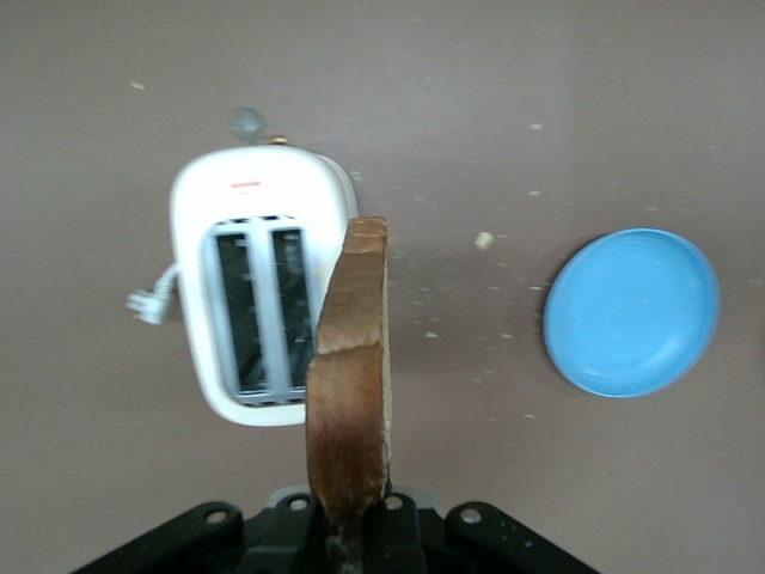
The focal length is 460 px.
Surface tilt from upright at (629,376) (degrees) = 64
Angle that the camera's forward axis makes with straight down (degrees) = 13
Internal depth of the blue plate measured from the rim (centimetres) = 2
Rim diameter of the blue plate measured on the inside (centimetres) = 19
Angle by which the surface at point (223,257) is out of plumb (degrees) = 64
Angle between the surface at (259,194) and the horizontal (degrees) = 5
